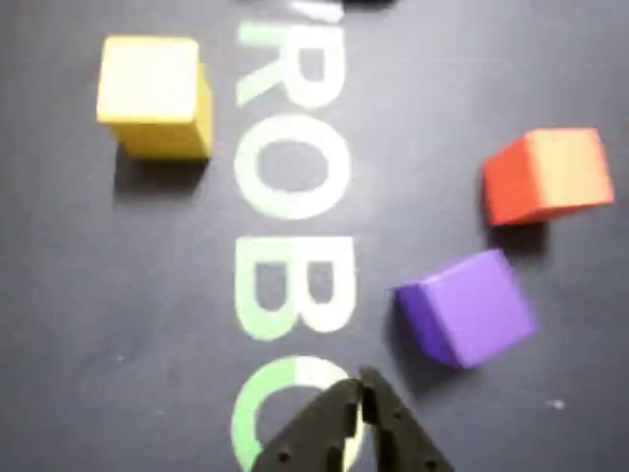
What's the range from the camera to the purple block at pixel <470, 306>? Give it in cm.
It's roughly 9.6cm from the lens.
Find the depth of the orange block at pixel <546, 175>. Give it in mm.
The camera is 105mm from the orange block at pixel <546, 175>.
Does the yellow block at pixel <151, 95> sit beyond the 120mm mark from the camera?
nope
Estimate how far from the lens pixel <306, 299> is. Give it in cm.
Its depth is about 11.1cm.
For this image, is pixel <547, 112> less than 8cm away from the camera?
nope
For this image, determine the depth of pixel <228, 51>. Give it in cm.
Depth: 11.6cm.
